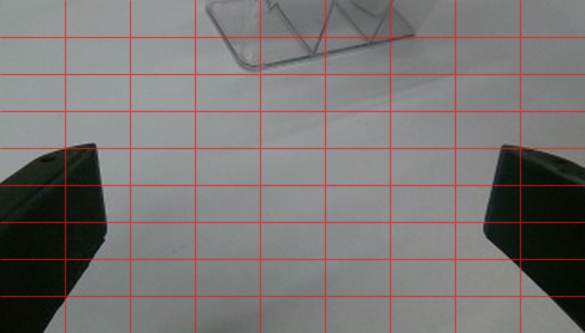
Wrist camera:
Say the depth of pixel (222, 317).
5.4 inches from the camera.
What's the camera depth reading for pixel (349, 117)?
Pixel (349, 117) sits about 8.1 inches away.
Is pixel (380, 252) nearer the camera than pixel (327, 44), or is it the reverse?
Pixel (380, 252) is closer to the camera.
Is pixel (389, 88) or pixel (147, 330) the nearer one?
That's pixel (147, 330).
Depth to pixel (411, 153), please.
The camera is 7.9 inches from pixel (411, 153).
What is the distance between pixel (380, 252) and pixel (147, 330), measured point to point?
3.7 inches or so.
